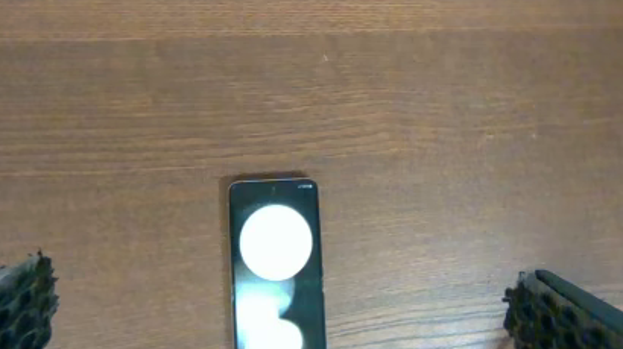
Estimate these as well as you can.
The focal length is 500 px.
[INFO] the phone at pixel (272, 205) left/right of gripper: Left.
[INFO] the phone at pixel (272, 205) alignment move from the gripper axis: 0.6 inches left; 6.3 inches down.
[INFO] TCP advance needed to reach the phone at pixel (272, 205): 9.6 inches.
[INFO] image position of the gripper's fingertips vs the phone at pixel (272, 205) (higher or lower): Lower.
